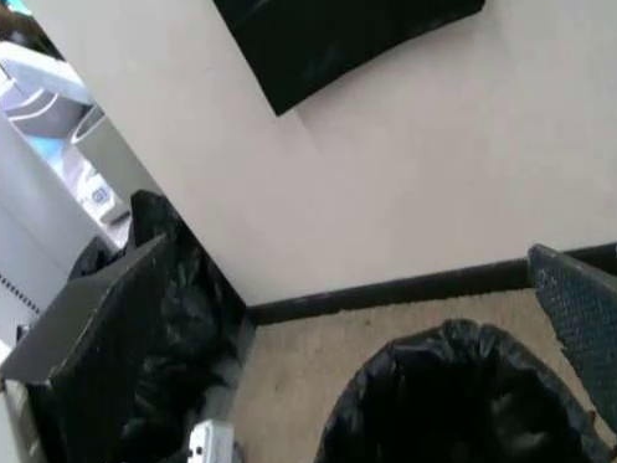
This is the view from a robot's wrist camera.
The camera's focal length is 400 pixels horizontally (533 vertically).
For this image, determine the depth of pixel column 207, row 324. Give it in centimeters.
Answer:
Roughly 98.8 cm
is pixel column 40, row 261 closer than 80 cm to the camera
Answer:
No
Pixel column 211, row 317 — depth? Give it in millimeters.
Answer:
Roughly 998 mm
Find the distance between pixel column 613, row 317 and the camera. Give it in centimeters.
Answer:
Roughly 8.9 cm
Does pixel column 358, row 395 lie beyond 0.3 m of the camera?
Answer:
Yes
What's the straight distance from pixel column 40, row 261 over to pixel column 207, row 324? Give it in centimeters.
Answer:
Roughly 62.2 cm
